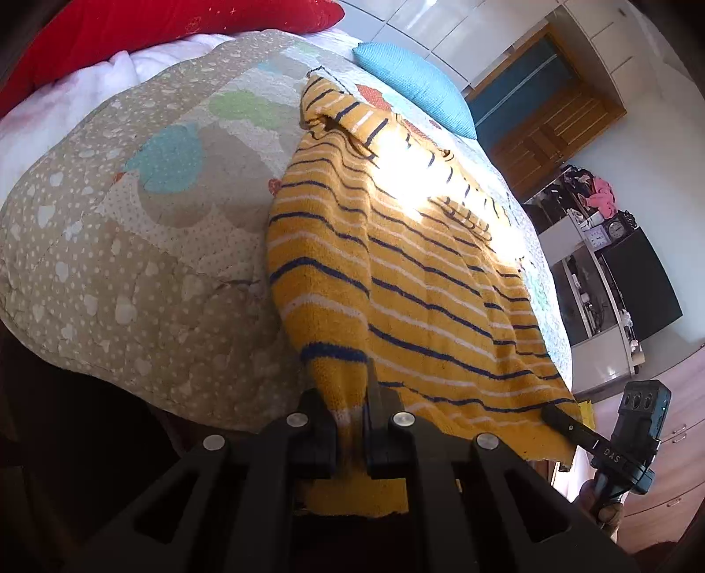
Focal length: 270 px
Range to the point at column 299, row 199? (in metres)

0.167

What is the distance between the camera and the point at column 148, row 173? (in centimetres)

12.9

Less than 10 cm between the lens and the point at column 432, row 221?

nope

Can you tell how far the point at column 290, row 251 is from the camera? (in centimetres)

13.6

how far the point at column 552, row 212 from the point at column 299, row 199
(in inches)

98.3

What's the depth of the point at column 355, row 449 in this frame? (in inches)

3.4

